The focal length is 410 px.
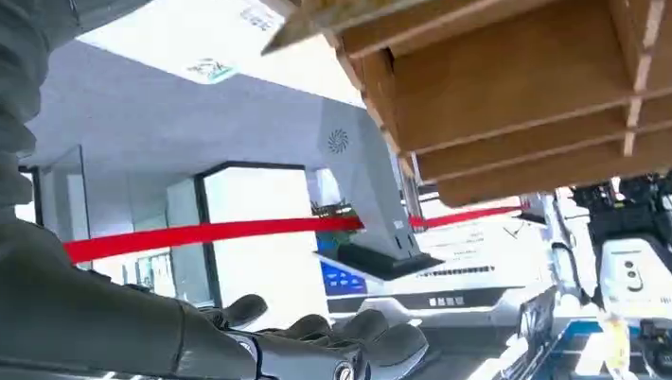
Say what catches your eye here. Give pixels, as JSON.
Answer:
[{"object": "box", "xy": [516, 72]}]

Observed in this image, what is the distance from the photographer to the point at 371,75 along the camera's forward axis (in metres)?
0.18

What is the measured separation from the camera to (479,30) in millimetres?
207

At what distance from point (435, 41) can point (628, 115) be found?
9.3cm

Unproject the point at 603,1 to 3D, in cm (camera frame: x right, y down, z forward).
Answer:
(11.7, -8.3, 18.7)

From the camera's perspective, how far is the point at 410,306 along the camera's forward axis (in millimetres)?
9287

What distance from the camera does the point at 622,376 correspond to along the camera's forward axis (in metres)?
1.89

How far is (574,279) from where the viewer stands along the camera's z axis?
206.2 cm

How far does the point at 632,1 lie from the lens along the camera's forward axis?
15.5 cm

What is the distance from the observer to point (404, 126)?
21.1 cm

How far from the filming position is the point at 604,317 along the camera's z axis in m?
1.92

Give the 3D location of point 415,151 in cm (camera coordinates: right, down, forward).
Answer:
(3.9, -1.9, 20.7)
